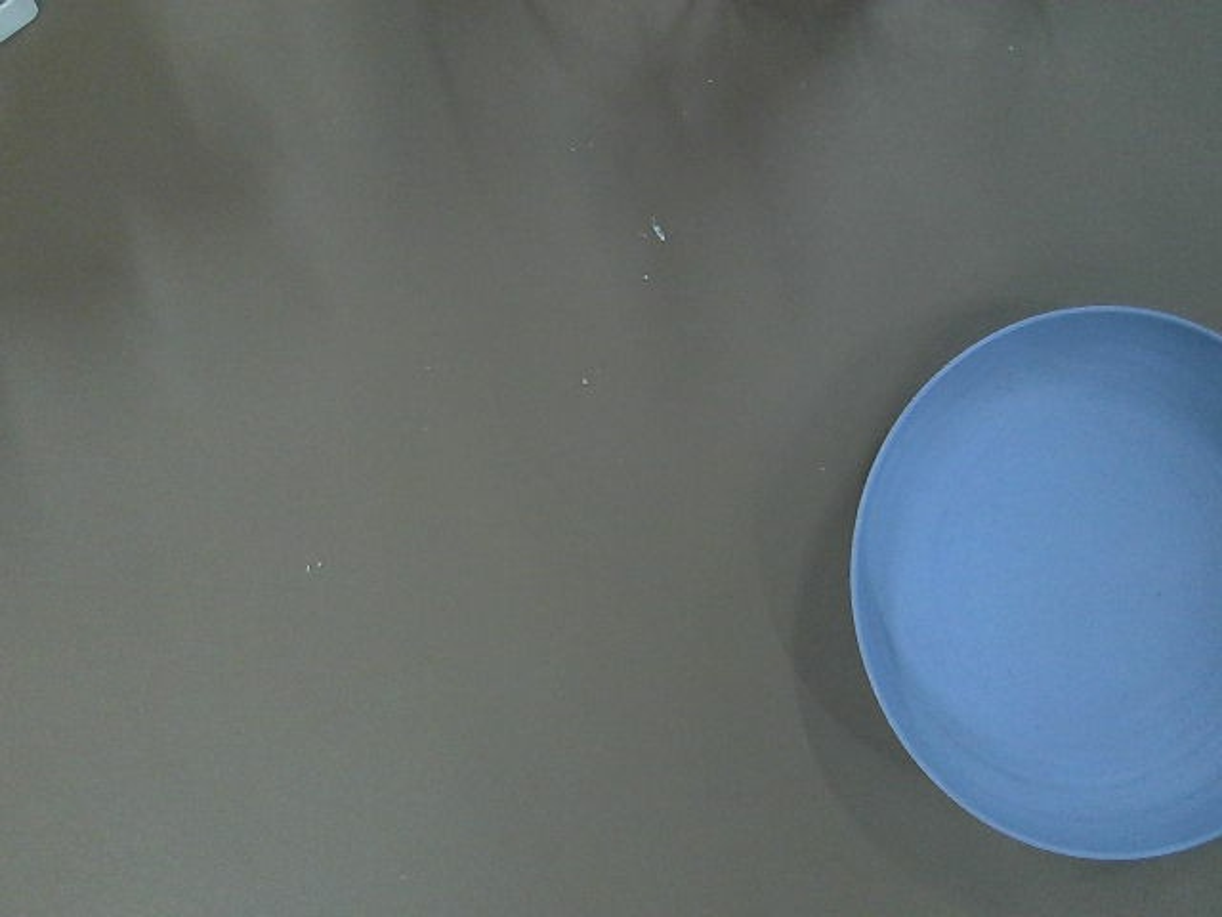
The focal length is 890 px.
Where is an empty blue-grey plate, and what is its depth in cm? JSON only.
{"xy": [1053, 595], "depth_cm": 37.0}
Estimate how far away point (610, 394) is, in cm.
37.2
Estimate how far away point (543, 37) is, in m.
0.38
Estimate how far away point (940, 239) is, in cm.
39.0
